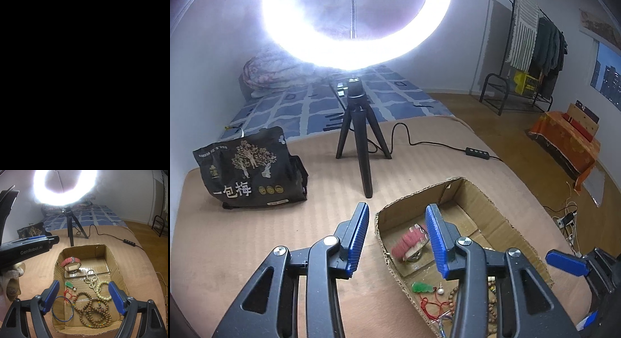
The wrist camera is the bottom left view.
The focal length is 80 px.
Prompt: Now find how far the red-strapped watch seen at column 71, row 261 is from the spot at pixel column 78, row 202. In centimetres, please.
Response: The distance is about 99.3 centimetres.

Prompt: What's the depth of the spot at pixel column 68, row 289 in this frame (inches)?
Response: About 9.1 inches from the camera.

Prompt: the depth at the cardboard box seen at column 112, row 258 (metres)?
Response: Depth: 0.237 metres.

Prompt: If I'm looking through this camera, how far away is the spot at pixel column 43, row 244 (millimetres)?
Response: 95 millimetres from the camera.

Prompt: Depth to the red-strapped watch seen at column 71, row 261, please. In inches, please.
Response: The depth is 9.3 inches.

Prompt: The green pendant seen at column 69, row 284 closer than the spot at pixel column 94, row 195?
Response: yes

